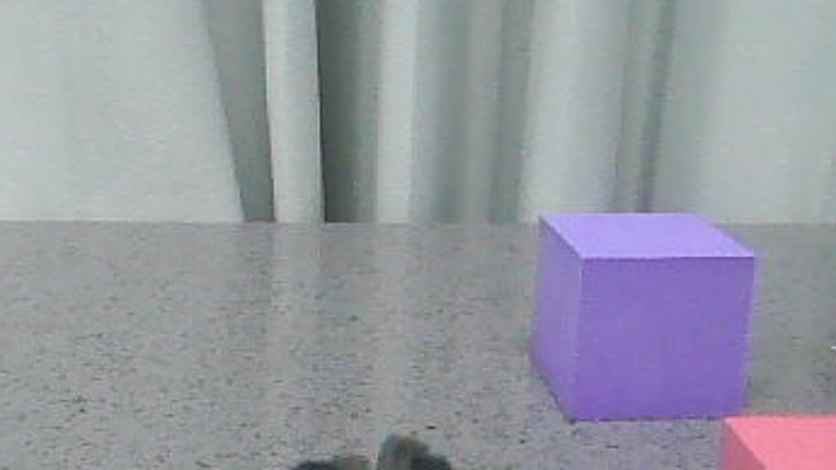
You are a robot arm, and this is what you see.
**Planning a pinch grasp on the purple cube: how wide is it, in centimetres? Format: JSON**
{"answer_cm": 7.9}

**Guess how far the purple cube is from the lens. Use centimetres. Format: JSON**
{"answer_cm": 40.5}

